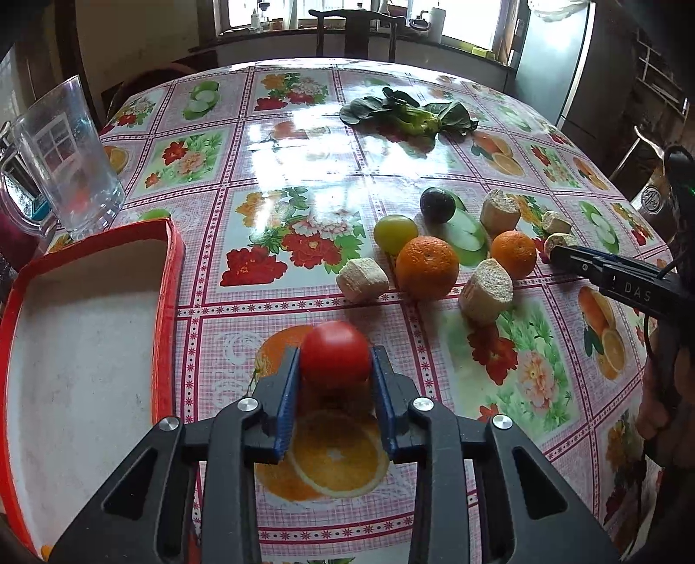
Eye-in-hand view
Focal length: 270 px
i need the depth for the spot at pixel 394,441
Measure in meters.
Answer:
0.067 meters
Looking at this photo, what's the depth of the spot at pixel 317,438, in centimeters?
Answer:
10.9 centimeters
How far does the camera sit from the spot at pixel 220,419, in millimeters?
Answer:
69 millimeters
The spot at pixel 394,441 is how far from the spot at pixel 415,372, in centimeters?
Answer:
6.6 centimeters
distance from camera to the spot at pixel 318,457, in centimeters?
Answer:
10.4 centimeters
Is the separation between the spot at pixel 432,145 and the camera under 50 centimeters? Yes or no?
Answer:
Yes
